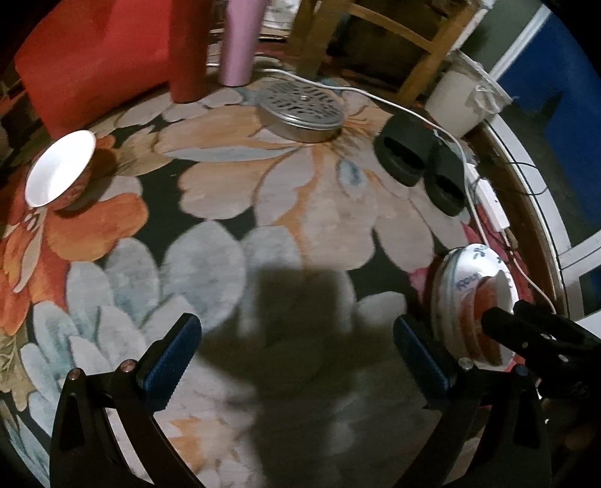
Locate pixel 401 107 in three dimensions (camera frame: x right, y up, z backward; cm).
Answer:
(24.6, 34.4, -44.1)

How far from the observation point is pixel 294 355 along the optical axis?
0.196 meters

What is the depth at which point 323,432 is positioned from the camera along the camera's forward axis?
0.559ft

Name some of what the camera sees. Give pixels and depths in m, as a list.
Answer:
- floral rug [262, 195]: 0.251 m

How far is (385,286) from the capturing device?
0.825ft

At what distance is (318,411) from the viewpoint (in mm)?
179

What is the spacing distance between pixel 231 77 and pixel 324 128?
204 mm

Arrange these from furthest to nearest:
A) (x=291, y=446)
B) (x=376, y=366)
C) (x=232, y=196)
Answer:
(x=232, y=196), (x=376, y=366), (x=291, y=446)

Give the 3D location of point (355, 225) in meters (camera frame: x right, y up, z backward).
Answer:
(0.067, 0.030, -0.272)

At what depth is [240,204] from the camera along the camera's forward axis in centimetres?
24.0

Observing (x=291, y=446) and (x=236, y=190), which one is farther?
(x=236, y=190)

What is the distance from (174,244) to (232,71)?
0.314 m

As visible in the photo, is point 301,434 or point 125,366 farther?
point 301,434

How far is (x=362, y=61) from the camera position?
54.1cm

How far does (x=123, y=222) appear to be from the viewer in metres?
0.192

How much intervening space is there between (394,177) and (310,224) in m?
0.181

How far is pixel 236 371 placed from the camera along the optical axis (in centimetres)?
17.6

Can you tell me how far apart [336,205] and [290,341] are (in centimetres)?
16.6
